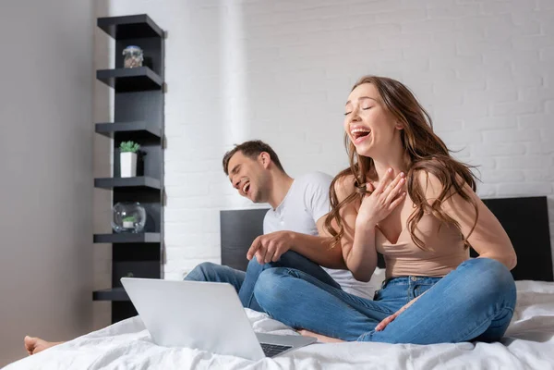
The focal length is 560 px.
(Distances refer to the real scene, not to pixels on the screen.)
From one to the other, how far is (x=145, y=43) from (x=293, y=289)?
8.03ft

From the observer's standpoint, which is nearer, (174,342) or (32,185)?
(174,342)

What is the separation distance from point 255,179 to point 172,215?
1.05m

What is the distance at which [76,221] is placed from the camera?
3191 millimetres

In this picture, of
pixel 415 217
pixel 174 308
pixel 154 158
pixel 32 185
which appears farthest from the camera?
pixel 154 158

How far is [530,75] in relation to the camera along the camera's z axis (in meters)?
2.96

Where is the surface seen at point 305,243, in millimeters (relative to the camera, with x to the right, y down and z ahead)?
(80, 167, 1607)

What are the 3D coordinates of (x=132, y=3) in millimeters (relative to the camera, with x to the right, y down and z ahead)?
(-881, -1107, 3439)

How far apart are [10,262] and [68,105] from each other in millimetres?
972

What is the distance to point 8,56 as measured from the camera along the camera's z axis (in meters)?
2.66

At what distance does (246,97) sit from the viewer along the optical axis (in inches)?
129

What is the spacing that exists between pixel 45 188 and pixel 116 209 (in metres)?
0.39

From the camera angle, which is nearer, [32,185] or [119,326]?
[119,326]

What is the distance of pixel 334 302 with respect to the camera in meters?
1.35

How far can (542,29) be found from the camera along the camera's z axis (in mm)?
2973

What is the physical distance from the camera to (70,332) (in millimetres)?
3096

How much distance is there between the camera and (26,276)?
273 centimetres

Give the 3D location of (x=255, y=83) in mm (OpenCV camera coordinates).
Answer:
(-126, -586, 3270)

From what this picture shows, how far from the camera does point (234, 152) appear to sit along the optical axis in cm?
247

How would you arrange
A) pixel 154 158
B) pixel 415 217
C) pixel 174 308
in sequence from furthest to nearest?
1. pixel 154 158
2. pixel 415 217
3. pixel 174 308

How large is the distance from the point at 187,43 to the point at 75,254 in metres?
1.38

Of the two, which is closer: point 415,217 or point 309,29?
point 415,217

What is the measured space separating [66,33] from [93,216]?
3.50 feet
